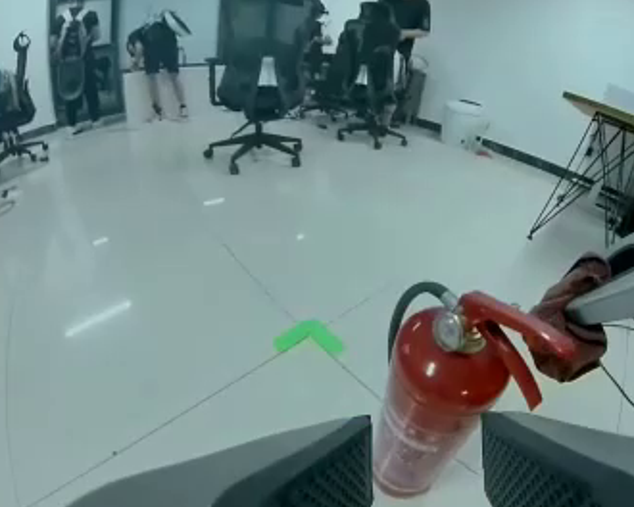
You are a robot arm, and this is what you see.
1. Check if the spot at pixel (452, 242) is closer to camera than the spot at pixel (550, 93).
Yep.
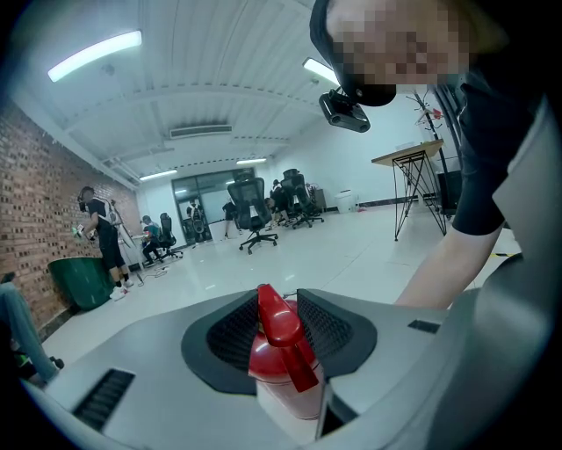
2. Check if the spot at pixel (265, 250) is closer to camera than the spot at pixel (168, 243).
Yep.
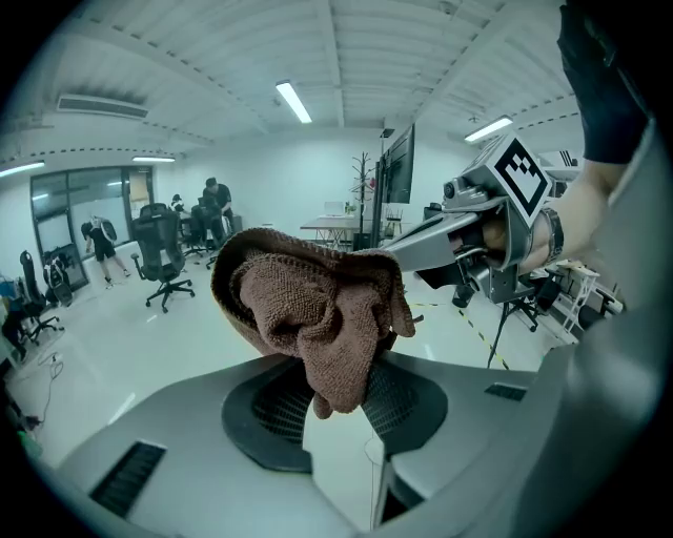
3. Check if the spot at pixel (192, 305) is closer to camera than the spot at pixel (299, 192).
Yep.
